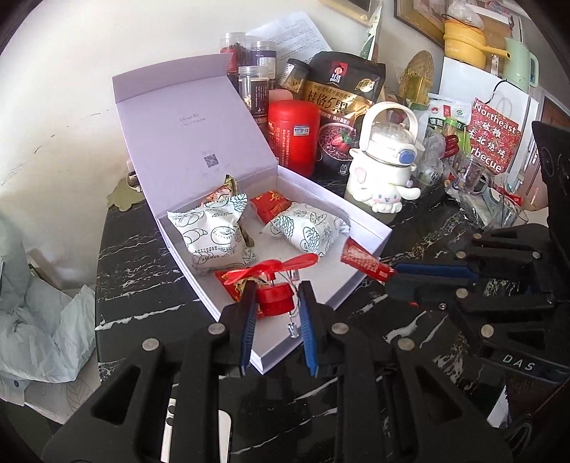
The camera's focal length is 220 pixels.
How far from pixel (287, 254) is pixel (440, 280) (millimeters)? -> Taking depth into account, pixel (440, 280) and pixel (287, 254) are 216 millimeters apart.
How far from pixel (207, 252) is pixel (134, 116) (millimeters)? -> Taking depth into account, pixel (134, 116) and pixel (207, 252) are 257 millimeters apart.
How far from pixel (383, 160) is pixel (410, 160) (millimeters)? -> Taking depth into account, pixel (410, 160) and pixel (383, 160) are 39 millimeters apart.
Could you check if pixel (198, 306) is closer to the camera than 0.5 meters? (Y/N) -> Y
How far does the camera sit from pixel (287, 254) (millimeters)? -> The distance from the camera to pixel (287, 254) is 295 millimeters.
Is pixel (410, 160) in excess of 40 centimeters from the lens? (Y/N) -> N
